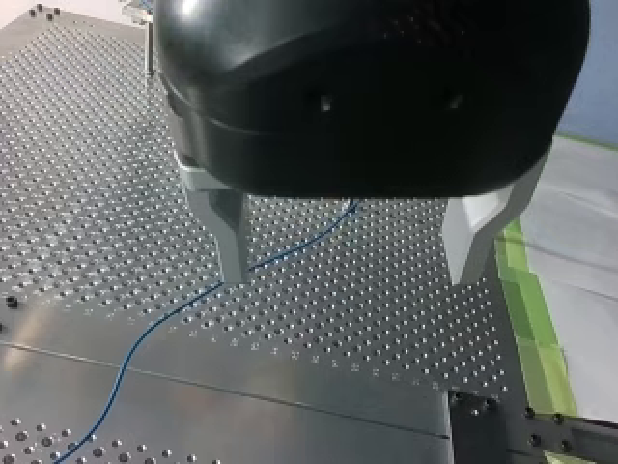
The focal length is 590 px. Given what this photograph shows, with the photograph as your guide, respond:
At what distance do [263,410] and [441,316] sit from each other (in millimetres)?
239

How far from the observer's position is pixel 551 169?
0.976 metres

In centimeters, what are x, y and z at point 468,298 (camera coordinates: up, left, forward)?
(-7.7, -18.3, 67.5)

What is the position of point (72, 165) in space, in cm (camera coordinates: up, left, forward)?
(8.1, 28.9, 72.0)

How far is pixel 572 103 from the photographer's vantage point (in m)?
1.195

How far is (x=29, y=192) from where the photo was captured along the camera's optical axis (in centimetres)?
66.5

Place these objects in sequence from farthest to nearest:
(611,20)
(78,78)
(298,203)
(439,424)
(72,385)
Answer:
1. (611,20)
2. (78,78)
3. (298,203)
4. (439,424)
5. (72,385)

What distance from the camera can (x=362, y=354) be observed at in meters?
0.578

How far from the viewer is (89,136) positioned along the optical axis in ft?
2.539

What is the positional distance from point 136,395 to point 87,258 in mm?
177

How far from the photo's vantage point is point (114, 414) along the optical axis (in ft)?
1.559

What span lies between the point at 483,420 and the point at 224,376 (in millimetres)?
242

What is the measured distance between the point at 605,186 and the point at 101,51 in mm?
852

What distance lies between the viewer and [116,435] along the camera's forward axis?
462 mm

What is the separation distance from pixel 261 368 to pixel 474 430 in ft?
0.662

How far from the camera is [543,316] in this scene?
67.9 centimetres

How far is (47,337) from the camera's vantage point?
52.0 cm

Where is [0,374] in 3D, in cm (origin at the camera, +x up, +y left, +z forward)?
(-11.8, 25.5, 48.2)

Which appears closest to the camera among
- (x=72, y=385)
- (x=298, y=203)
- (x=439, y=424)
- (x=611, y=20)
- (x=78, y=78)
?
(x=72, y=385)

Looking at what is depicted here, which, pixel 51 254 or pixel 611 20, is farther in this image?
pixel 611 20

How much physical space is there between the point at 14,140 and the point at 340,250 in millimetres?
429

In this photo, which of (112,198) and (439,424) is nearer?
(439,424)

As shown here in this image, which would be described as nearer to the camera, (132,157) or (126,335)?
(126,335)
